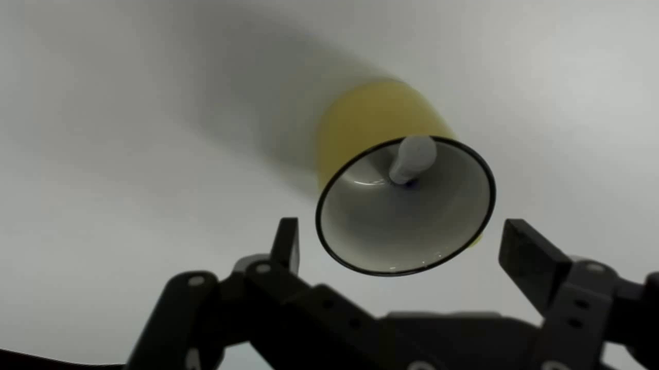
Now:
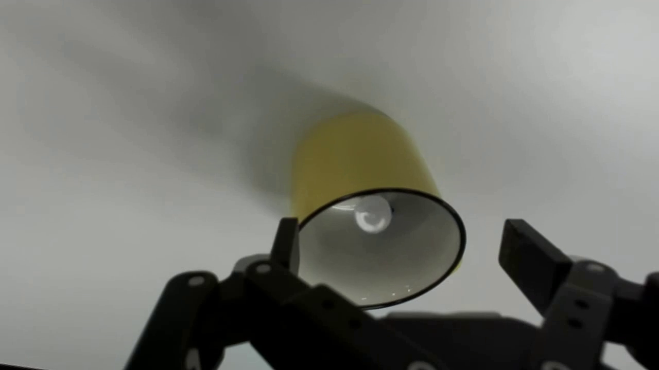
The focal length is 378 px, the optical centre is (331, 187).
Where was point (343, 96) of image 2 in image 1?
[375, 69]
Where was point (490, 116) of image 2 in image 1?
[513, 95]
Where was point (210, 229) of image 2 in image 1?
[234, 206]
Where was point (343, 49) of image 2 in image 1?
[379, 20]
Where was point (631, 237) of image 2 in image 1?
[642, 229]
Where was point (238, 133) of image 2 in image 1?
[271, 104]
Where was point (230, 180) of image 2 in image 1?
[259, 153]
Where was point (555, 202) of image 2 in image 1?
[570, 189]
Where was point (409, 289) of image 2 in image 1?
[439, 254]
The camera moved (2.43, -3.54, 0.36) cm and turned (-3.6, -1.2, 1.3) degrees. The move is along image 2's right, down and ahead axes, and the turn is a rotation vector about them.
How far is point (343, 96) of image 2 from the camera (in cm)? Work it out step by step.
Match in image 1: (375, 69)
Lens distortion: small
With the camera's turn undone = (375, 69) rotated by (3.6, 1.2, -1.3) degrees = (381, 41)
Parallax in y = 41 − 96 = -55 px
Pixels from centre = 41 − 187 = -146 px
Depth = (focal length × move down − pixels from centre × move ahead) / parallax = (378 × (-3.54) − (-146) × 0.36) / (-55) = (-1338.12 − (-52.56)) / (-55) = -1285.56 / (-55) = 23.4 cm
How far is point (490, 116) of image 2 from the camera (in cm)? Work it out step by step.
Match in image 1: (513, 95)
Lens distortion: small
With the camera's turn undone = (513, 95) rotated by (3.6, 1.2, -1.3) degrees = (524, 64)
Parallax in y = 64 − 116 = -52 px
Pixels from centre = 64 − 187 = -123 px
Depth = (focal length × move down − pixels from centre × move ahead) / parallax = (378 × (-3.54) − (-123) × 0.36) / (-52) = (-1338.12 − (-44.28)) / (-52) = -1293.84 / (-52) = 24.9 cm
